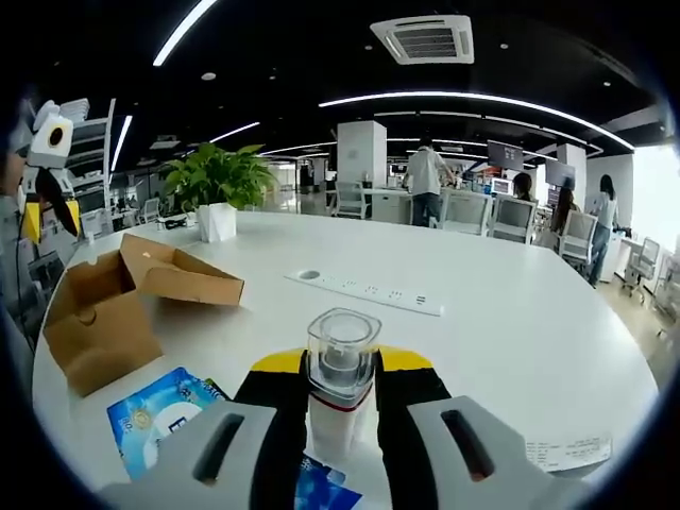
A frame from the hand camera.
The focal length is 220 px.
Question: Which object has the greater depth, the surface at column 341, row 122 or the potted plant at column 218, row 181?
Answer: I think the surface at column 341, row 122.

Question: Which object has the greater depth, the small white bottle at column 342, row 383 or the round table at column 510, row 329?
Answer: I think the round table.

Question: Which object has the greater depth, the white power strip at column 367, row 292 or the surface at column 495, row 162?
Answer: I think the surface at column 495, row 162.

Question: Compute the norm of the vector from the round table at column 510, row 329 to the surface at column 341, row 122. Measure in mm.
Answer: The distance is about 5991 millimeters.

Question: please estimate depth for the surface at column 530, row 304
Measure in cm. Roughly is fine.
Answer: Its depth is about 29 centimeters.

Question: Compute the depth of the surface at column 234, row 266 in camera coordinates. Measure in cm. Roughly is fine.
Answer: 47 centimeters.

